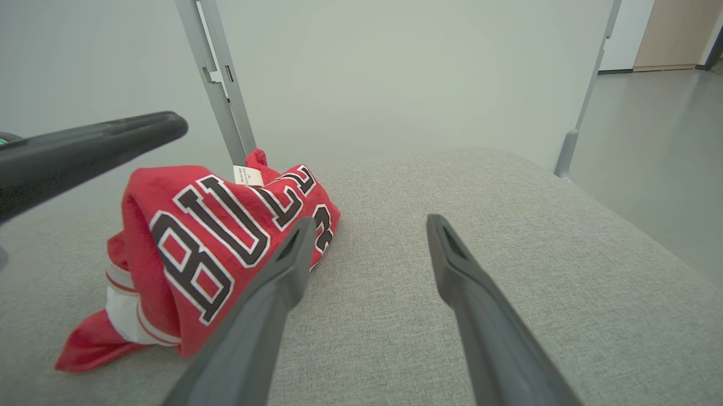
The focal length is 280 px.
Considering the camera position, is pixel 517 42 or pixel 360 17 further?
pixel 517 42

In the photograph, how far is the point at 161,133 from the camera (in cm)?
12.7

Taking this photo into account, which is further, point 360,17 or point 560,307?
point 360,17

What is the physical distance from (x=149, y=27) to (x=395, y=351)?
78.1cm

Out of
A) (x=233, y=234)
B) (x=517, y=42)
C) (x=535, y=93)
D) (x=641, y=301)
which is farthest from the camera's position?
(x=535, y=93)

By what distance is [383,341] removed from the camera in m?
0.197

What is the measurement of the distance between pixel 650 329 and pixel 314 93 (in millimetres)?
703

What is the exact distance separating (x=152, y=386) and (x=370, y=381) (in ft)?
0.478

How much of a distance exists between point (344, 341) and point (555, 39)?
2.984ft

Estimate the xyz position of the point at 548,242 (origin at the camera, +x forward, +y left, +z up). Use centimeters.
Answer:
(27.3, -18.6, -4.0)

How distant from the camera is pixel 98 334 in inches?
7.52

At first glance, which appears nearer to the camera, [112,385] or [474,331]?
[474,331]

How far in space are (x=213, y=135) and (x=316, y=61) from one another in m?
0.327

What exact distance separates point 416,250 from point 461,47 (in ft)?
2.095

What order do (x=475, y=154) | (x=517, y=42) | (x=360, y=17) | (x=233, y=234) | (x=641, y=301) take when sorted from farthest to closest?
(x=517, y=42)
(x=360, y=17)
(x=475, y=154)
(x=641, y=301)
(x=233, y=234)

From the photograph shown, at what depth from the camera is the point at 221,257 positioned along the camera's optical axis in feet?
0.527

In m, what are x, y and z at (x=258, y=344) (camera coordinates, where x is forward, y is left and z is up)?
(0.062, 0.023, -0.032)

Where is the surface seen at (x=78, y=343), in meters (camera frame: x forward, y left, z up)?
(0.185, 0.199, -0.100)

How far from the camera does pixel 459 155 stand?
0.473 meters

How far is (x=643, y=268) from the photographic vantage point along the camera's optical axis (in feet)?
0.792

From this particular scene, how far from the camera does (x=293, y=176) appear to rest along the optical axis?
212 mm

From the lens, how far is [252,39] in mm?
612

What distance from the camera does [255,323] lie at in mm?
65
